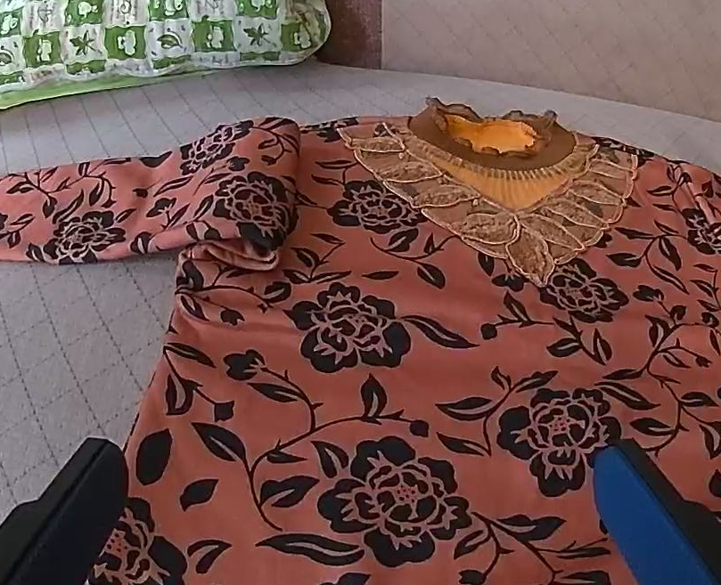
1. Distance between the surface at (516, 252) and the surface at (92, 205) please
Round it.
About 35 centimetres.
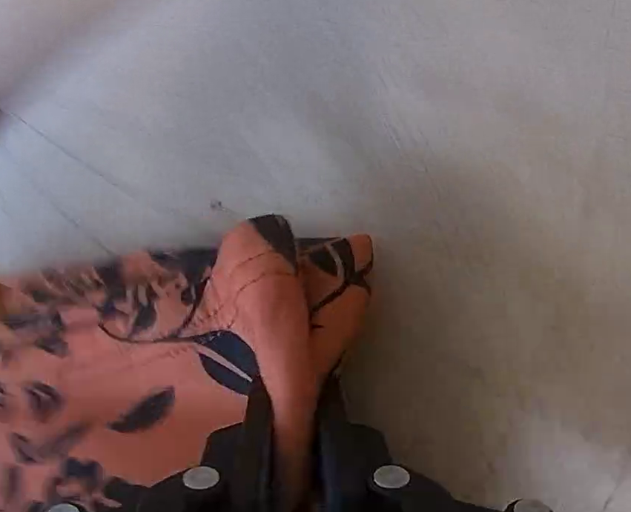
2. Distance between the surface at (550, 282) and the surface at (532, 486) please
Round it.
About 6 centimetres.
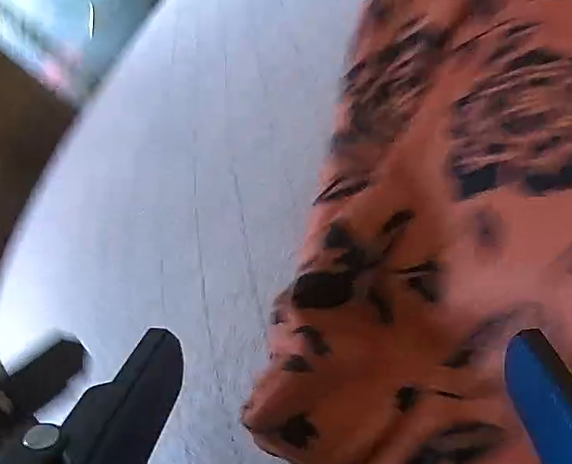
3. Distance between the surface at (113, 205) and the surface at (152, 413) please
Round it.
About 46 centimetres.
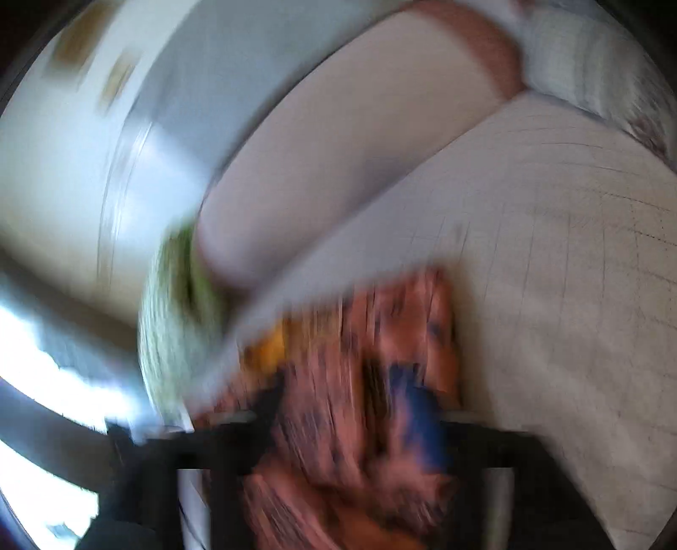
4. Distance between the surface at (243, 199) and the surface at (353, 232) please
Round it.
About 24 centimetres.
